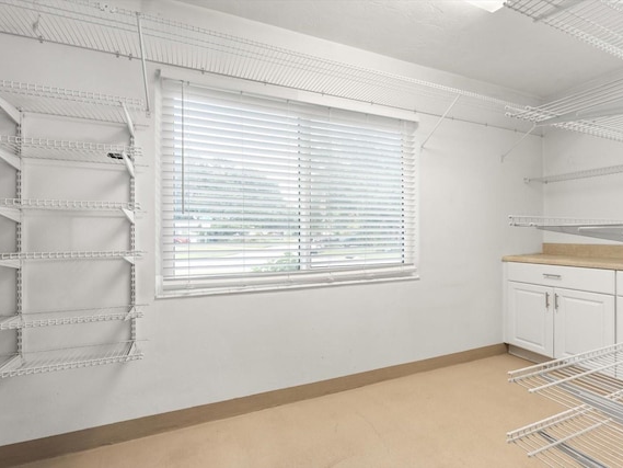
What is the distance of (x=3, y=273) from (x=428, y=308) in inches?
103

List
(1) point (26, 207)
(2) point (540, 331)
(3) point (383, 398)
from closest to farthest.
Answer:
(1) point (26, 207) < (3) point (383, 398) < (2) point (540, 331)

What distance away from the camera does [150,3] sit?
69.1 inches

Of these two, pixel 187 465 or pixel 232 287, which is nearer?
pixel 187 465

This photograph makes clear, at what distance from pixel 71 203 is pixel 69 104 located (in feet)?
1.84

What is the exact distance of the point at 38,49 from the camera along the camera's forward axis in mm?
1596

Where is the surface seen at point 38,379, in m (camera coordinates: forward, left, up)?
(1.61, 1.33, -0.71)

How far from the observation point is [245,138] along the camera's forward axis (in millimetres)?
2028

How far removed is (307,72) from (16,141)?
1.55 m

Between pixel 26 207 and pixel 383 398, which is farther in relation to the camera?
pixel 383 398

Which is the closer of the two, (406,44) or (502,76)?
(406,44)

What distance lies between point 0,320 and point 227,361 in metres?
1.09

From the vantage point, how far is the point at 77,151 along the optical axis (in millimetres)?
1607

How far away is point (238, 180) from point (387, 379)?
1.76 metres

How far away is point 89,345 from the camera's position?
169 centimetres

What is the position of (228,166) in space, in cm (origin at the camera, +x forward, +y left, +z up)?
(199, 50, 41)

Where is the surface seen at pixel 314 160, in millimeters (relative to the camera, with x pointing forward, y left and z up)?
(2211, -23, 493)

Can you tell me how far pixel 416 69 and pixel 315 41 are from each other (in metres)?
0.84

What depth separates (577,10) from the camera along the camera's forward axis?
1.77 m

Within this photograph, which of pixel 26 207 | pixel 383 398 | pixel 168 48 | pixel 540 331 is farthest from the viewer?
pixel 540 331

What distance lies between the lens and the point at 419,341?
2.54 m

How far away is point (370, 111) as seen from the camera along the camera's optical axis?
234cm

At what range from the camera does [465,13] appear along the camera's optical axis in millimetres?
1890
